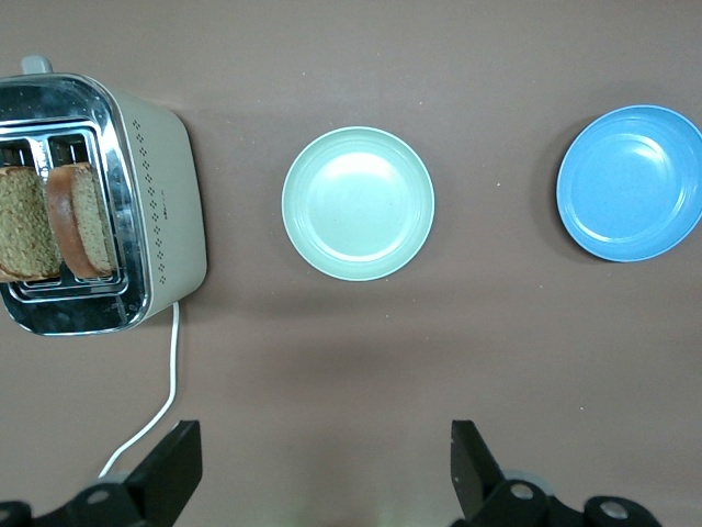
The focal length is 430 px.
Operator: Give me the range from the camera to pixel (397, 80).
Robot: 0.549 m.
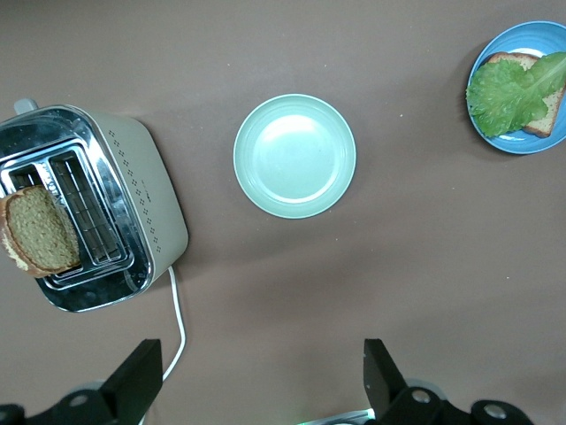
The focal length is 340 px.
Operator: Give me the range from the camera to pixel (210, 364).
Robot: 0.654 m.
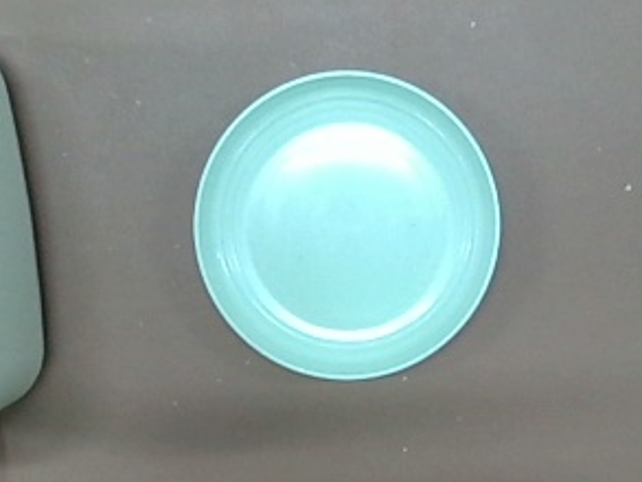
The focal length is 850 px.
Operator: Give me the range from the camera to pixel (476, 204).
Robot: 0.561 m.
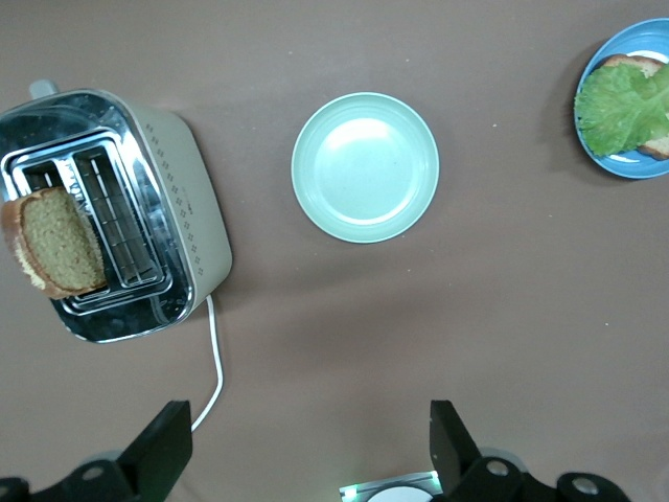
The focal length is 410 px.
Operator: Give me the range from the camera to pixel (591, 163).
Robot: 0.572 m.
